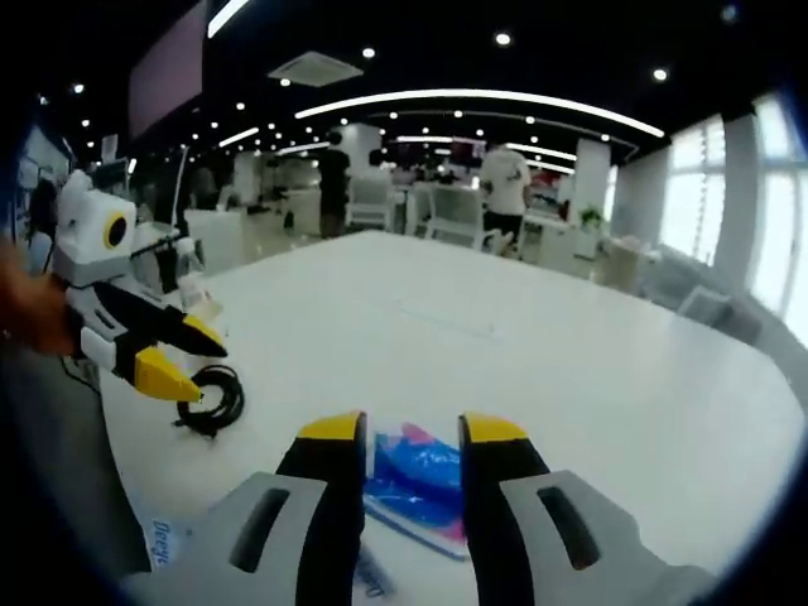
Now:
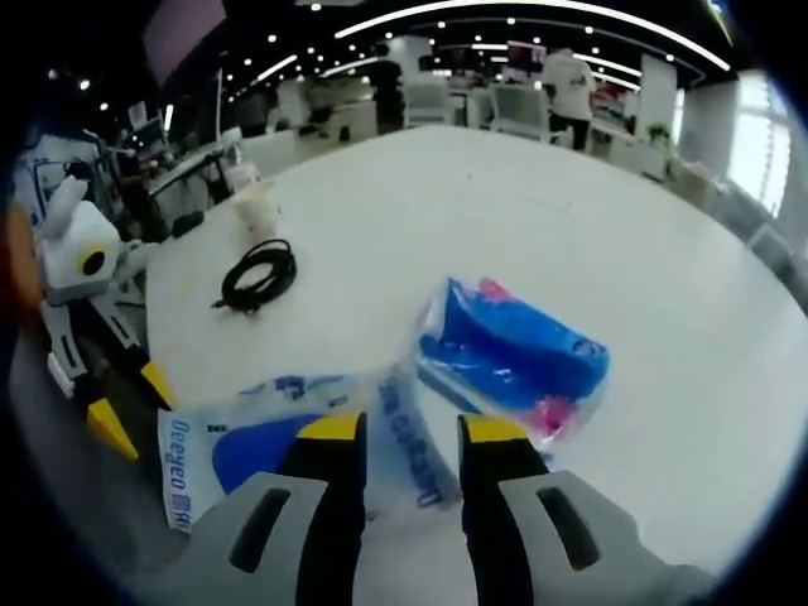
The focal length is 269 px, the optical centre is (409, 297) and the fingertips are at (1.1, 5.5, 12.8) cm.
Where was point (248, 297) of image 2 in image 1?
[204, 421]
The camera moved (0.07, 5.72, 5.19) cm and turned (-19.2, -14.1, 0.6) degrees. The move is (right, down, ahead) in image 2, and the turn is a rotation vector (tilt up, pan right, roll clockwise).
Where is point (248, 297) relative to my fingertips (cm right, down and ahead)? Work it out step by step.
In image 1: (204, 421)
Lens distortion: too large to triangulate
Estimated depth ~ 24.5 cm
Right of the camera ~ -16.9 cm
Down from the camera ~ -0.1 cm
Offset = (right, down, depth) - fingertips = (-16.9, -0.1, 24.5) - (1.1, 5.5, 12.8) = (-18.0, -5.6, 11.7) cm
Between the fingers? no
